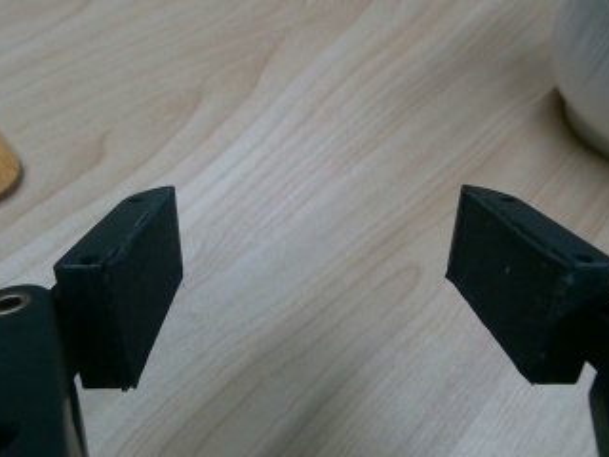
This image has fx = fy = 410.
I'd like the distance from the camera to pixel (461, 322). Answer in centimeters. Just the number.
14.3

Depth estimate for pixel (231, 181), please. Answer in centimeters. Just the number.
16.6

camera to pixel (408, 372) distance pls
Answer in centimeters. Just the number.
13.2

What is the depth value of pixel (145, 158) in centimeters? Just the number.
16.8

What is the depth separation between pixel (261, 117) and pixel (425, 75), the farther of the two in centimeters? Just the number.
2.8

How far does the camera sit from pixel (288, 126) in centimeters? Just the number.
18.6

distance from pixel (408, 372) to pixel (231, 181) in centimeters? Just the number.
9.6

What's the as-the-crow-flies distance from pixel (288, 126) to pixel (425, 75) in centimeters? Just the number.
8.4

